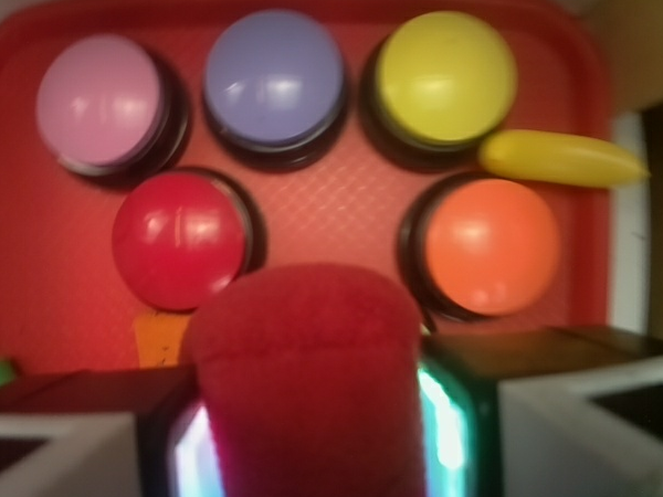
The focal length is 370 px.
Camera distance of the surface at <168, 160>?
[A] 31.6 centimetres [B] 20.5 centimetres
B
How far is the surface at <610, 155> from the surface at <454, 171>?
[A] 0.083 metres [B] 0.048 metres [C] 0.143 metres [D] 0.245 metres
A
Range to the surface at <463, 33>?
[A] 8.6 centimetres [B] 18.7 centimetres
B
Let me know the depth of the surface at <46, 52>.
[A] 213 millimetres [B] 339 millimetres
A
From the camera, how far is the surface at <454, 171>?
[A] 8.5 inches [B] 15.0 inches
A
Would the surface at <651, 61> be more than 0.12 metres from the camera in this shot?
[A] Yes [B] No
A
